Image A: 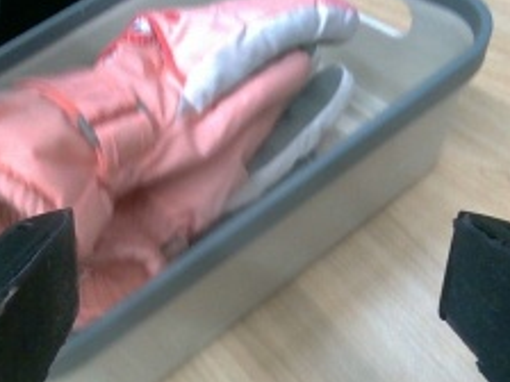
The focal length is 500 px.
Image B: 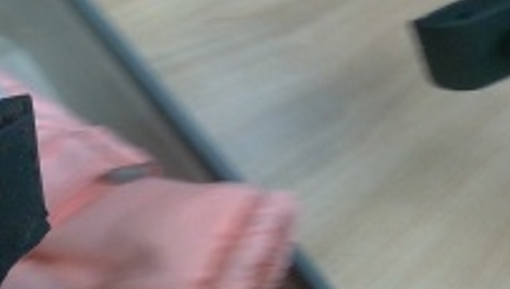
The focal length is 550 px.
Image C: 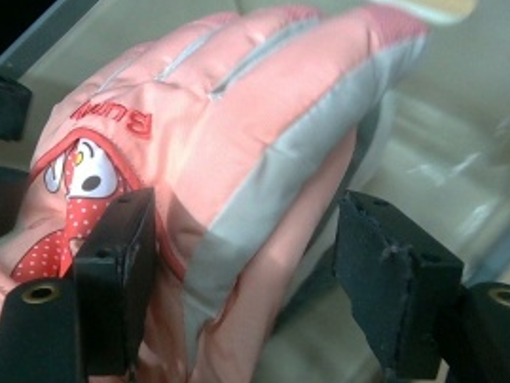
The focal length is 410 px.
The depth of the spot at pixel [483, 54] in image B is 12.7 cm.
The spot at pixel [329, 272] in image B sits 27.0 cm from the camera.
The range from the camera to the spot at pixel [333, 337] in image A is 24.0 cm.
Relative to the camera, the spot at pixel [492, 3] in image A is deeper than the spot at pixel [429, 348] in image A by 14.2 cm.
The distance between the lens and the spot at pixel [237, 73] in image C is 9.7 cm.
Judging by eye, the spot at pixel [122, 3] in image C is 19.7 cm from the camera.
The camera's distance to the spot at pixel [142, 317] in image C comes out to 8.0 cm.
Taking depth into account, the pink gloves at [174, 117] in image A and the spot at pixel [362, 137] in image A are 7.4 cm apart.
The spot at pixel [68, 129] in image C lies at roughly 9.9 cm from the camera.
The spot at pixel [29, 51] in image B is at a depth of 28.9 cm.
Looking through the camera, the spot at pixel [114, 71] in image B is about 21.1 cm away.
